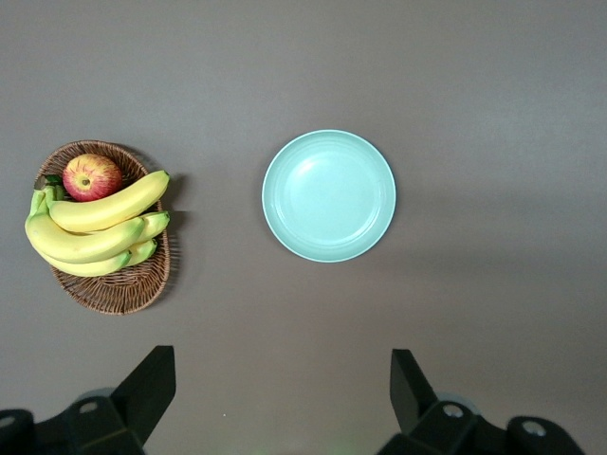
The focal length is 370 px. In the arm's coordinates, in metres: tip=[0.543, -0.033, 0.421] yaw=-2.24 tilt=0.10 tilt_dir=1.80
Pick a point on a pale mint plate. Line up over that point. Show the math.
Pale mint plate: at (329, 189)
Spot straight below the gripper: (316, 227)
Error right in the picture ≈ 0.021 m
Error up in the picture ≈ 0.060 m
Picture right, in the arm's axes = (cos(yaw), sin(yaw)) = (cos(-2.24), sin(-2.24)) = (-0.620, -0.784)
Picture up, in the arm's axes = (-sin(yaw), cos(yaw)) = (0.784, -0.620)
Move = error right × picture right + error up × picture up = 0.021 × (-0.620, -0.784) + 0.060 × (0.784, -0.620) = (0.034, -0.054) m
Target = tip + move = (0.543, -0.033) + (0.034, -0.054) = (0.577, -0.087) m
Length of the move = √(0.034² + (-0.054)²) = 0.064 m
Already lined up (within 0.02 m)? 0.064 ≥ 0.02, so no
